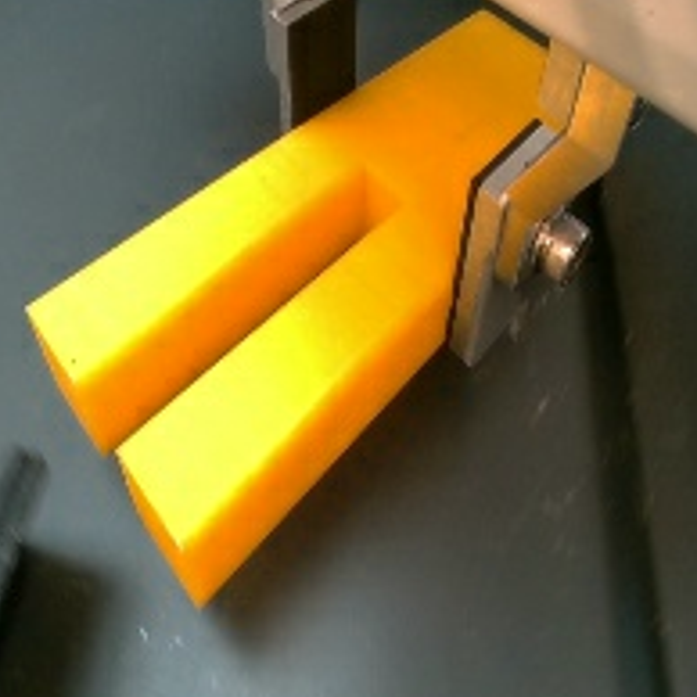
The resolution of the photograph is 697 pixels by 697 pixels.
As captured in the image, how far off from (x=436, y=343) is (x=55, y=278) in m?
0.12

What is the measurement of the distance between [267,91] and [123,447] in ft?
0.46

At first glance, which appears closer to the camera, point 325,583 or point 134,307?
point 134,307

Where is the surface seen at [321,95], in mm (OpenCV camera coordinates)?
(-7, -48, 143)

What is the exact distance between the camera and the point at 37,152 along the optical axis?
19.4cm

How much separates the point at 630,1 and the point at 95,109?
0.639 ft

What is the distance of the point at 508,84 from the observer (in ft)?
0.50

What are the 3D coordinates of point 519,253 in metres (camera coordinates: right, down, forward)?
(0.031, -0.013, 0.102)

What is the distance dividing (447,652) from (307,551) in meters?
0.04

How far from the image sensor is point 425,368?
0.15 metres

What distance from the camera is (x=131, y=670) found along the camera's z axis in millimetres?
119

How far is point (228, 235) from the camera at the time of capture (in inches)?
4.57

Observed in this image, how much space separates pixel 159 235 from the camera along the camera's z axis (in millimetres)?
115

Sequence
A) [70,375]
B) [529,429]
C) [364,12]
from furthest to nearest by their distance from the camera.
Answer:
[364,12] > [529,429] > [70,375]

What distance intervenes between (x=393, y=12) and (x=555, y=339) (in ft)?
0.44

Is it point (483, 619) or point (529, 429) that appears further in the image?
point (529, 429)

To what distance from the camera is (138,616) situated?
12.4cm

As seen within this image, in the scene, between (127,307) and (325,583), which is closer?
(127,307)

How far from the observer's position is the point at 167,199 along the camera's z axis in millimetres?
183

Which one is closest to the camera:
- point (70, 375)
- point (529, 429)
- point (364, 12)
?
point (70, 375)

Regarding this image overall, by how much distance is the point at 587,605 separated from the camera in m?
0.12

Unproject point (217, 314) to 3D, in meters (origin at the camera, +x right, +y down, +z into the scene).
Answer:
(-0.027, -0.005, 0.116)

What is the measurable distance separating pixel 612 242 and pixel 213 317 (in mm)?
112
